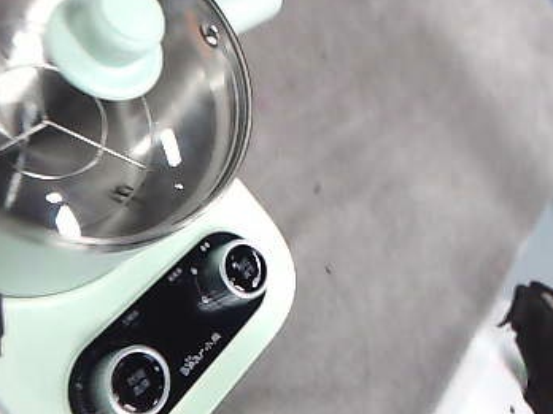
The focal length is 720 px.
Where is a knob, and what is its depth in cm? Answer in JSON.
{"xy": [129, 387], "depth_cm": 32.6}
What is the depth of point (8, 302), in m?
0.334
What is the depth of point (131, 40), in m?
0.270
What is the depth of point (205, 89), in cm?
33.8
